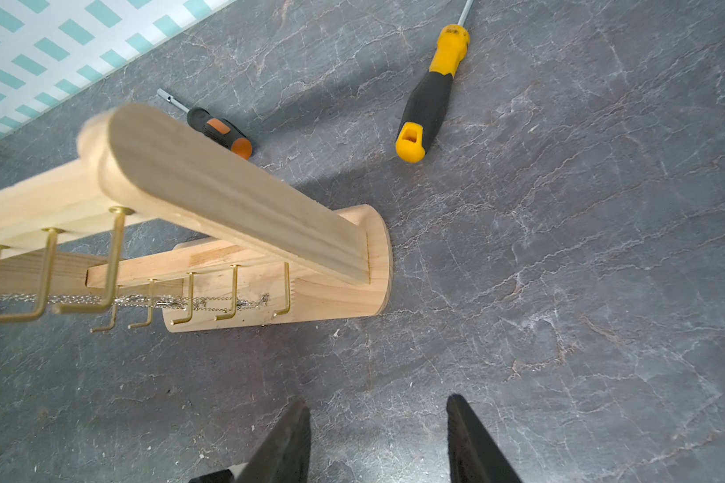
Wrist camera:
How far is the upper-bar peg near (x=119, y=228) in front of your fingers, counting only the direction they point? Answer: around 3.3 cm
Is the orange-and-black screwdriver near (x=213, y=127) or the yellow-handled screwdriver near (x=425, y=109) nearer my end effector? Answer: the yellow-handled screwdriver
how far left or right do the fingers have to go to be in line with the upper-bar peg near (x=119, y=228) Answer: 9.0 cm to the left
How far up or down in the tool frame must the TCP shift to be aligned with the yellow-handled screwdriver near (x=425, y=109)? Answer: 8.0 cm up
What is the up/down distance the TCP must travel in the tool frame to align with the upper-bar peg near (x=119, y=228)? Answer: 5.0 cm up
